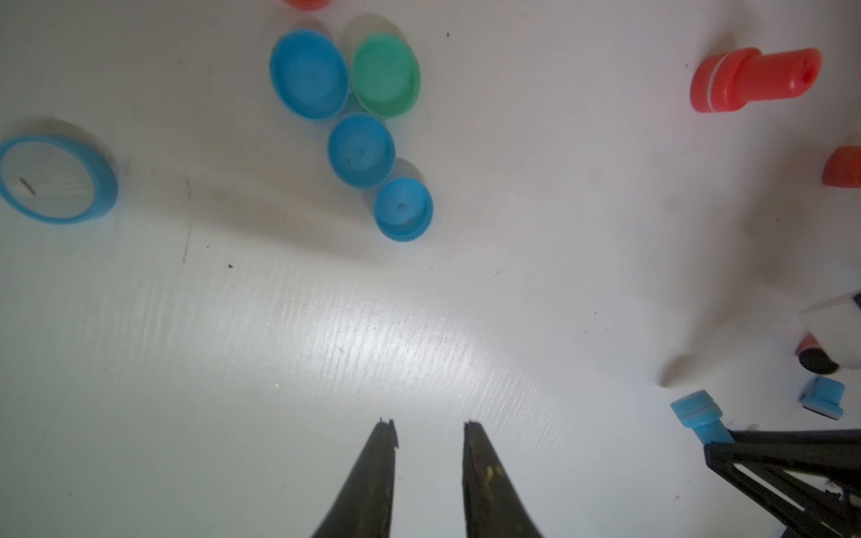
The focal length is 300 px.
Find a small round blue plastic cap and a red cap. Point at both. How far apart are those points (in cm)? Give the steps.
Small round blue plastic cap: at (309, 73), depth ≈ 10.8 cm
Red cap: at (737, 77), depth ≈ 14.5 cm
Difference across the image ≈ 19.3 cm
Depth difference = 14.5 − 10.8 = 3.7 cm
Straight-line distance = √(difference across the image² + depth difference²) = √(19.3² + 3.7²) = 19.7 cm
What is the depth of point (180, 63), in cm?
10.0
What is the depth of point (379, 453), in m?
0.079
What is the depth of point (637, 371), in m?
0.224
